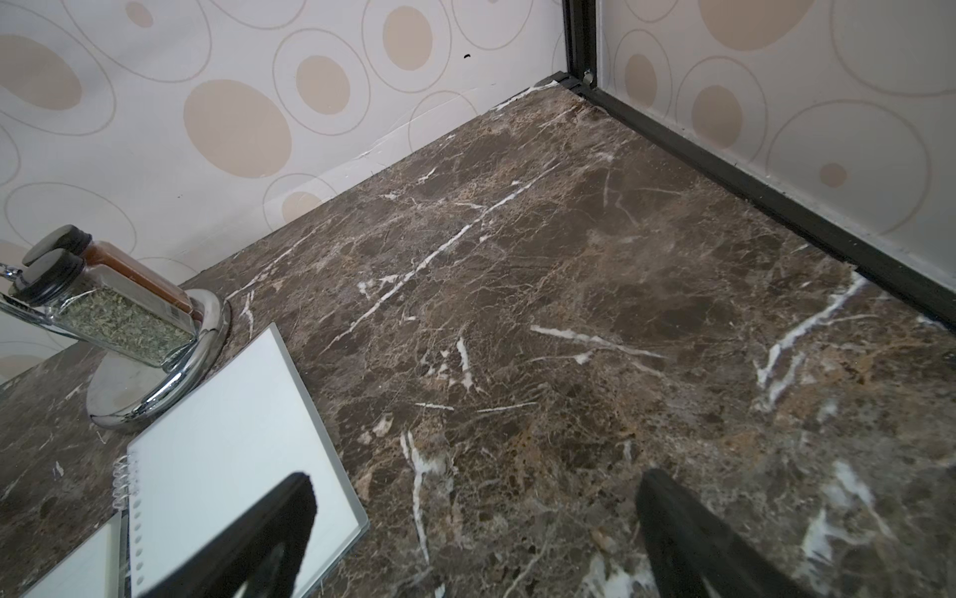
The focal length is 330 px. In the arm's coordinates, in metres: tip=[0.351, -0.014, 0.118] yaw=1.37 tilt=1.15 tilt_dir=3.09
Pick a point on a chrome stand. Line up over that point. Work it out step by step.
Chrome stand: at (134, 391)
Where the gripper would land: (543, 529)
Offset right in the image ≈ -0.367 m
Offset up in the image ≈ 0.107 m
Image right, in the arm's axes = (cos(yaw), sin(yaw)) = (cos(1.37), sin(1.37)) = (0.199, 0.980)
Image up, in the arm's axes = (-sin(yaw), cos(yaw)) = (-0.980, 0.199)
Move = offset right × image right + offset up × image up = -0.367 × (0.199, 0.980) + 0.107 × (-0.980, 0.199) = (-0.178, -0.338) m
Goal = tip + move = (0.351, -0.014) + (-0.178, -0.338) = (0.173, -0.352) m
Length of the move = √((-0.178)² + (-0.338)²) = 0.382 m
Lined up already (within 0.02 m)? 0.382 ≥ 0.02, so no
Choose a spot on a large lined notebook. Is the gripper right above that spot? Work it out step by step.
Large lined notebook: at (243, 432)
Where the gripper would land: (543, 529)
Offset right in the image ≈ -0.227 m
Offset up in the image ≈ 0.064 m
Image right, in the arm's axes = (cos(yaw), sin(yaw)) = (cos(1.37), sin(1.37)) = (0.199, 0.980)
Image up, in the arm's axes = (-sin(yaw), cos(yaw)) = (-0.980, 0.199)
Move = offset right × image right + offset up × image up = -0.227 × (0.199, 0.980) + 0.064 × (-0.980, 0.199) = (-0.108, -0.210) m
Goal = tip + move = (0.351, -0.014) + (-0.108, -0.210) = (0.243, -0.224) m
Length of the move = √((-0.108)² + (-0.210)²) = 0.236 m
Lined up (within 0.02 m)? 0.236 ≥ 0.02, so no
